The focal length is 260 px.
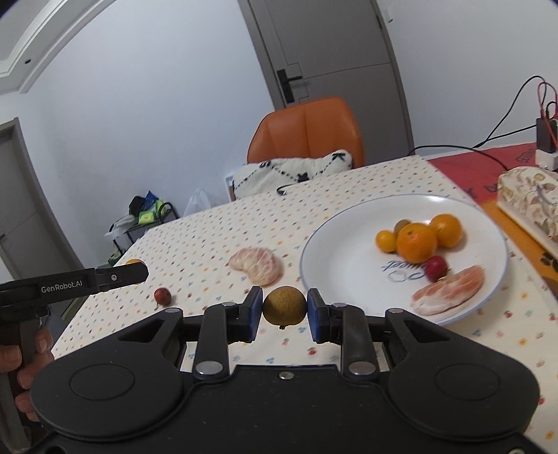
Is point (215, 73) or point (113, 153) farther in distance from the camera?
point (113, 153)

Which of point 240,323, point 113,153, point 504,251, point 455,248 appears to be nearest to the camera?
point 240,323

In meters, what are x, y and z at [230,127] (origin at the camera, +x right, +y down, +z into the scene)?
(-0.391, -0.715, 1.692)

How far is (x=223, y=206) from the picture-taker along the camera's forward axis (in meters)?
0.610

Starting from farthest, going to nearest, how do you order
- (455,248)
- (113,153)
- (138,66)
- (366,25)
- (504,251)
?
(113,153), (138,66), (366,25), (455,248), (504,251)

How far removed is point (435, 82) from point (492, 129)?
484mm

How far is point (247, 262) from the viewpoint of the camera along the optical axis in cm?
34.0

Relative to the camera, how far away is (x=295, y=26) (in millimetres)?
1316

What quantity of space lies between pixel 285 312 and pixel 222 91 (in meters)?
1.802

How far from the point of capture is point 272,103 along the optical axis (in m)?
1.595

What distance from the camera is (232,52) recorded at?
4.680ft

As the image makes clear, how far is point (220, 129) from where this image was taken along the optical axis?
5.570 feet

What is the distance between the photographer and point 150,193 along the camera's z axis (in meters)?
1.875

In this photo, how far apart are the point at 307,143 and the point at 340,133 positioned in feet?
0.547

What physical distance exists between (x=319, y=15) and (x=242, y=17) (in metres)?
0.515

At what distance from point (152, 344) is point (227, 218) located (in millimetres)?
480

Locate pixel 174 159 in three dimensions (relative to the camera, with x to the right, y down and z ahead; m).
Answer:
(-0.853, -0.540, 1.808)

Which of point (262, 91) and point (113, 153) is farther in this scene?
point (113, 153)

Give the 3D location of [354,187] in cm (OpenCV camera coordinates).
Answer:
(12.6, -8.0, 47.4)

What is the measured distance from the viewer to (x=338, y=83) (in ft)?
4.937

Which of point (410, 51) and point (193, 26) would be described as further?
point (193, 26)

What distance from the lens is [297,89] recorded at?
154.0 cm

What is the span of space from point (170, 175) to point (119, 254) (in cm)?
91.9
